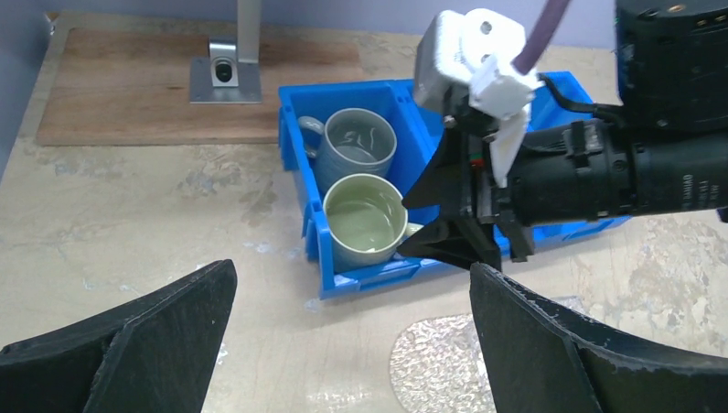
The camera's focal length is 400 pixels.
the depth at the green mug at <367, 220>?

About 18.8 inches.

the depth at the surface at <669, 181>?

About 7.2 inches.

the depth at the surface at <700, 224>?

About 25.3 inches.

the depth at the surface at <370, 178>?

About 17.1 inches.

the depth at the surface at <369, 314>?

About 18.0 inches.

